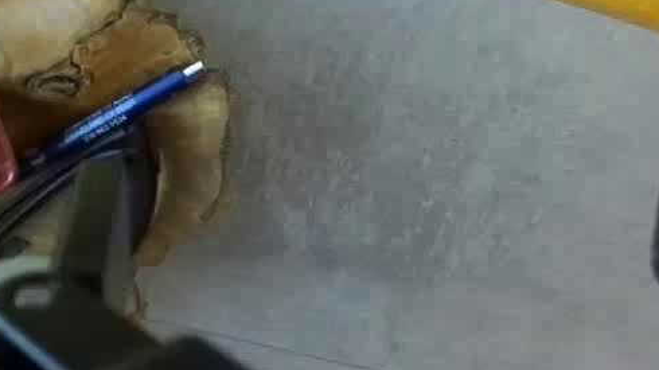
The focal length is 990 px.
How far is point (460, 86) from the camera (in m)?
0.494
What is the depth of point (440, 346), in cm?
54.1
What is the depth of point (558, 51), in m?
0.493
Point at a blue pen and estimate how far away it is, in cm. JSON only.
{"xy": [135, 105], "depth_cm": 43.2}
